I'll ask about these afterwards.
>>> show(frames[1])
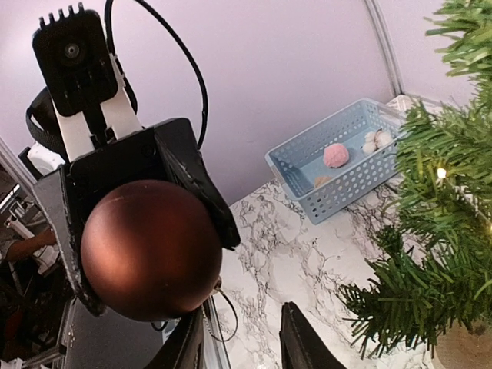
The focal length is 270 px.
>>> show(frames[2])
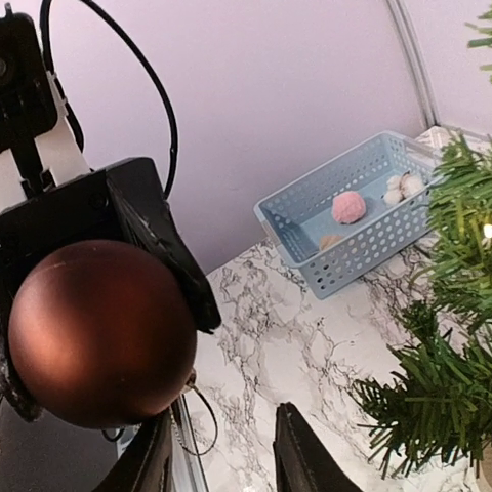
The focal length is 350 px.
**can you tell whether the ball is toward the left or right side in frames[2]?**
left

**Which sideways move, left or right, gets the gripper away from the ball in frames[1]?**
right

